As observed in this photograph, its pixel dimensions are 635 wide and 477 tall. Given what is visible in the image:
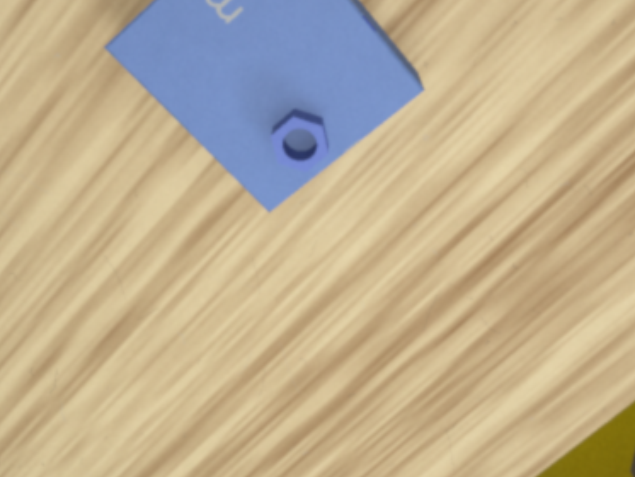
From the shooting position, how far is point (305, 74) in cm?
22.3

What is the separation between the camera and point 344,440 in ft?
1.06

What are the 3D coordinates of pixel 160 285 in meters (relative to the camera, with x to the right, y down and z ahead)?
(-0.059, 0.017, 0.287)

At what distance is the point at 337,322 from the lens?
0.29 m

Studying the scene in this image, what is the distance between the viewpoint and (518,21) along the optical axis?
23.6 centimetres

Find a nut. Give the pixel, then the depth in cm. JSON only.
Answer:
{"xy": [295, 155], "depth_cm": 23.1}

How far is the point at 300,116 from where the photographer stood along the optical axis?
0.22m

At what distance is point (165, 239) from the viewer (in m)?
0.28

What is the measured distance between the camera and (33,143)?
0.854 ft

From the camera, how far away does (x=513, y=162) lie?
26.0 centimetres

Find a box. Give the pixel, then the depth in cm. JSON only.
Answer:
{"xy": [266, 53], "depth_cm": 22.0}
